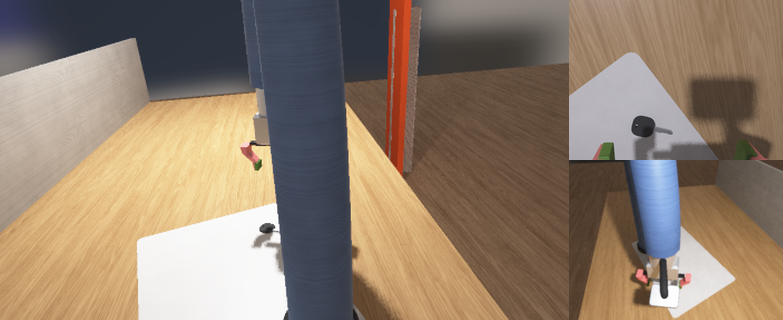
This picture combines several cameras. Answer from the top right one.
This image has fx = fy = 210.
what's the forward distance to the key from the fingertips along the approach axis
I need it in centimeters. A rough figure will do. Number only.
9

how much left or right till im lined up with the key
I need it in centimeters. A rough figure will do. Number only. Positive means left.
2

